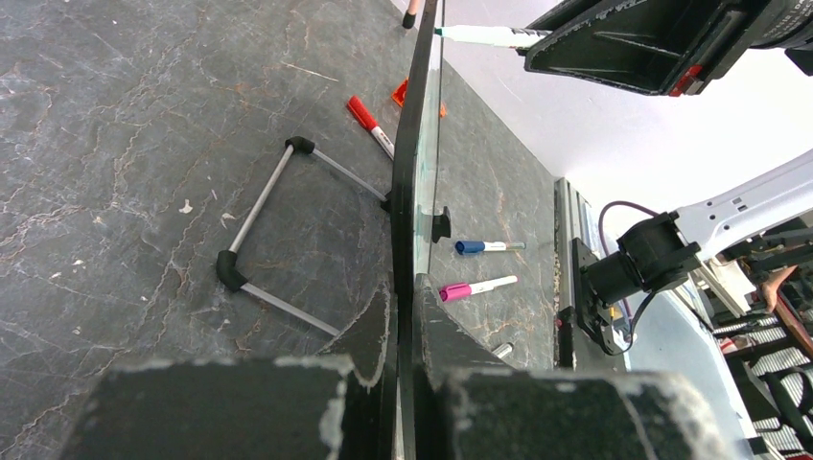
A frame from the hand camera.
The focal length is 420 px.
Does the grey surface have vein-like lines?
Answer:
Yes, it does.
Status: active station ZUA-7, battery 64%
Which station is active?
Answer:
ZUA-7
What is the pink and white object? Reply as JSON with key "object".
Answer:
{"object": "marker"}
How far apart sideways are the gripper tips and the red marker at (370,124), and in what direction?
Answer:
4.1 cm to the left
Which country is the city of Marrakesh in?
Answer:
Morocco
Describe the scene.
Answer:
A gripper holds a thin, black-edged board upright over a grey, veined tabletop, while another black gripper holds a pen with a green tip against the board. Several coloured pens and a frame of silver tubes with black corners lie on the table. A white wall and part of a robot arm are on the right.
What's the range from the camera to the red marker at (370,124)?
Answer:
around 43.3 cm
